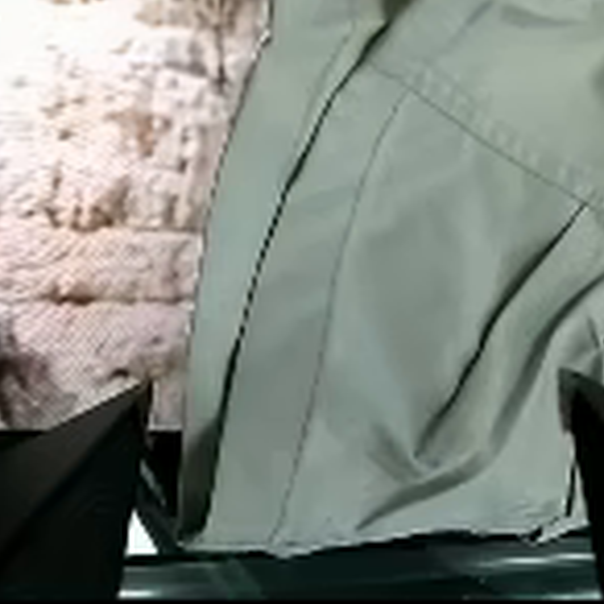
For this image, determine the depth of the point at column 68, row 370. Looks like 232mm.
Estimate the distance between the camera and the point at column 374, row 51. Roughly 235mm from the viewpoint.
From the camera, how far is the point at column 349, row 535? The depth is 286mm.
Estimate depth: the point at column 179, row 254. I'd say 234mm.
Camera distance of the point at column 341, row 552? Roughly 295mm.
